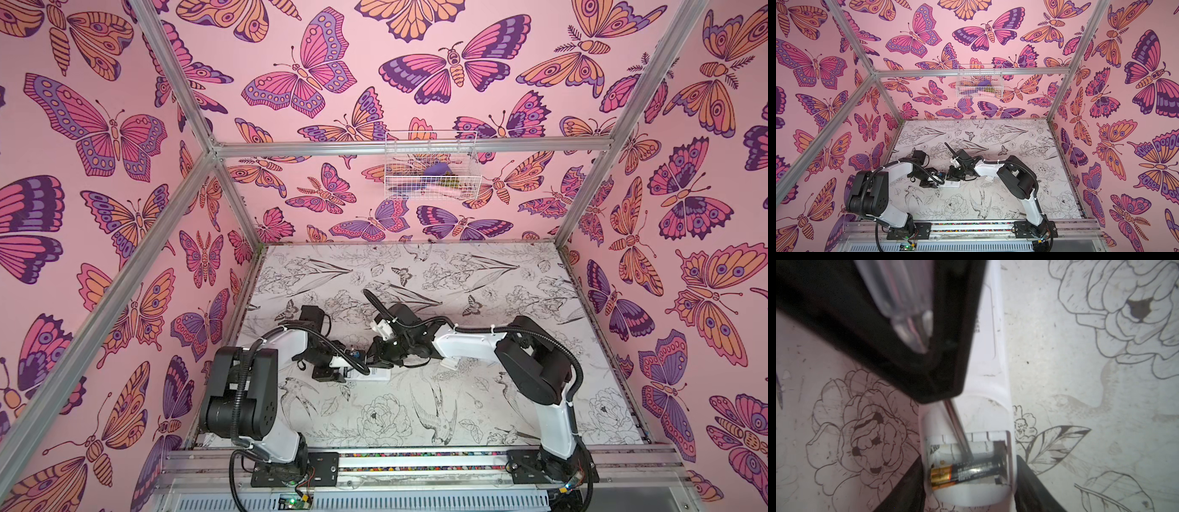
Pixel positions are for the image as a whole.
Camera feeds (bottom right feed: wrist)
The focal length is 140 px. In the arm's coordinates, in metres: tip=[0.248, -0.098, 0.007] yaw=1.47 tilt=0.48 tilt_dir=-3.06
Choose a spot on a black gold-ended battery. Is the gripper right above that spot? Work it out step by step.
Black gold-ended battery: at (967, 472)
Spot straight below the gripper: (968, 464)
Gap right in the image ≈ 0.001 m
Gap up in the image ≈ 0.004 m
Image right, in the arm's axes = (cos(yaw), sin(yaw)) = (cos(1.47), sin(1.47)) = (0.101, 0.995)
Image up, in the arm's axes = (-sin(yaw), cos(yaw)) = (-0.995, 0.101)
Move = gap right × image right + gap up × image up = 0.001 × (0.101, 0.995) + 0.004 × (-0.995, 0.101) = (-0.004, 0.001) m
New position = tip + move = (0.248, -0.098) + (-0.004, 0.001) = (0.244, -0.097) m
Length of the move = √((-0.004)² + 0.001²) = 0.004 m
Lined up (within 0.02 m)? 0.004 < 0.02, so yes
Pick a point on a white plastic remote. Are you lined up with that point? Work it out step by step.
White plastic remote: at (989, 382)
Spot straight below the gripper: (968, 464)
Gap right in the image ≈ 0.013 m
Gap up in the image ≈ 0.052 m
Image right, in the arm's axes = (cos(yaw), sin(yaw)) = (cos(1.47), sin(1.47)) = (0.101, 0.995)
Image up, in the arm's axes = (-sin(yaw), cos(yaw)) = (-0.995, 0.101)
Move = gap right × image right + gap up × image up = 0.013 × (0.101, 0.995) + 0.052 × (-0.995, 0.101) = (-0.050, 0.018) m
New position = tip + move = (0.248, -0.098) + (-0.050, 0.018) = (0.198, -0.080) m
Length of the move = √((-0.050)² + 0.018²) = 0.053 m
Lined up (within 0.02 m)? 0.053 ≥ 0.02, so no
